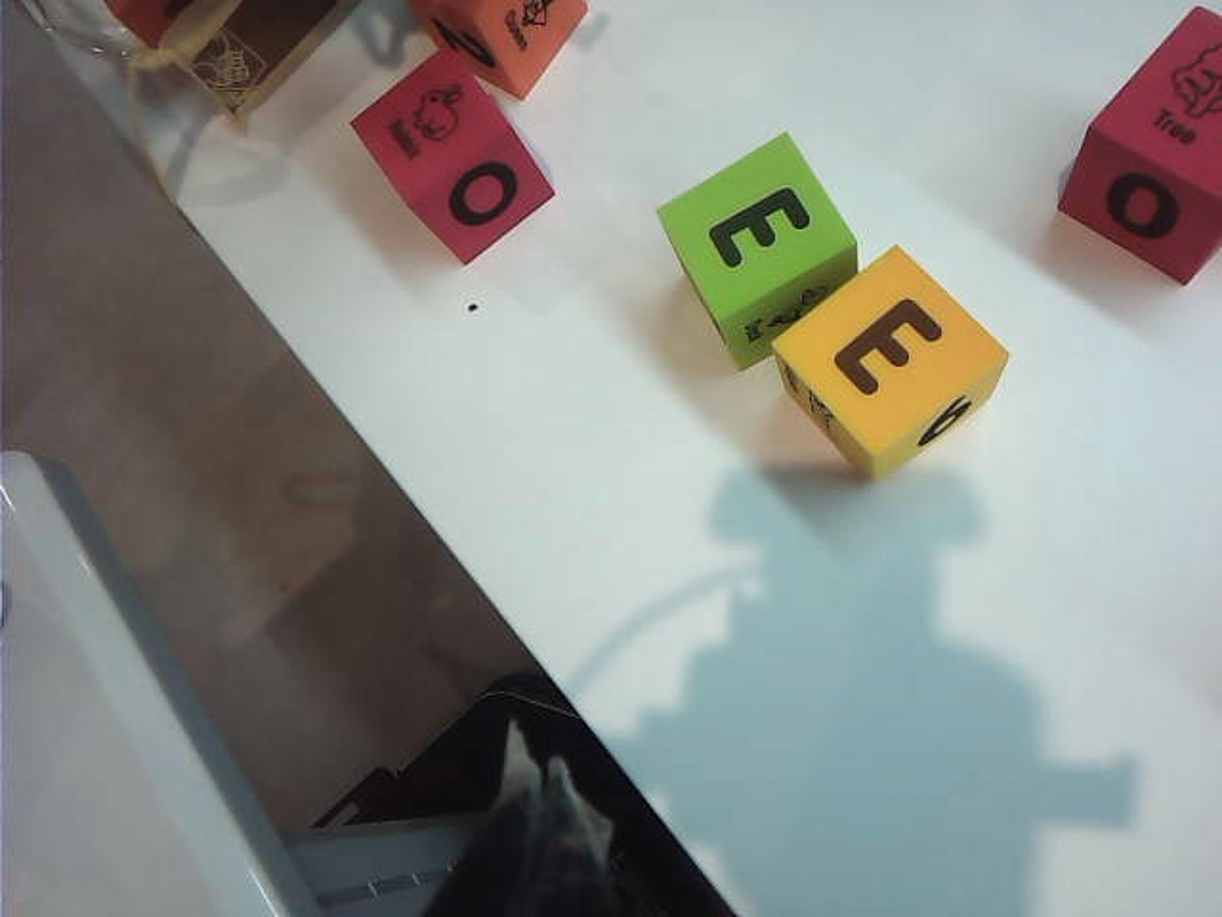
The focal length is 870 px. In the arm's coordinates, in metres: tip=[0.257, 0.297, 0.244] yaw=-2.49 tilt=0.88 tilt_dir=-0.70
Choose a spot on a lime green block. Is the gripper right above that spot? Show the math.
Lime green block: pixel (758, 245)
Going straight down, the gripper lands at: (766, 748)
Error right in the picture ≈ 0.008 m
Error up in the picture ≈ 0.160 m
Picture right, in the arm's axes = (cos(yaw), sin(yaw)) = (cos(-2.49), sin(-2.49)) = (-0.795, -0.606)
Picture up, in the arm's axes = (-sin(yaw), cos(yaw)) = (0.606, -0.795)
Move = error right × picture right + error up × picture up = 0.008 × (-0.795, -0.606) + 0.160 × (0.606, -0.795) = (0.091, -0.132) m
Target = tip + move = (0.257, 0.297) + (0.091, -0.132) = (0.348, 0.165) m
Length of the move = √(0.091² + (-0.132)²) = 0.160 m
Lined up (within 0.02 m)? 0.160 ≥ 0.02, so no
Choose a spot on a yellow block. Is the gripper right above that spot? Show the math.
Yellow block: pixel (888, 358)
Going straight down, the gripper lands at: (766, 748)
Error right in the picture ≈ 0.047 m
Error up in the picture ≈ 0.116 m
Picture right, in the arm's axes = (cos(yaw), sin(yaw)) = (cos(-2.49), sin(-2.49)) = (-0.795, -0.606)
Picture up, in the arm's axes = (-sin(yaw), cos(yaw)) = (0.606, -0.795)
Move = error right × picture right + error up × picture up = 0.047 × (-0.795, -0.606) + 0.116 × (0.606, -0.795) = (0.033, -0.121) m
Target = tip + move = (0.257, 0.297) + (0.033, -0.121) = (0.290, 0.176) m
Length of the move = √(0.033² + (-0.121)²) = 0.125 m
Lined up (within 0.02 m)? 0.125 ≥ 0.02, so no
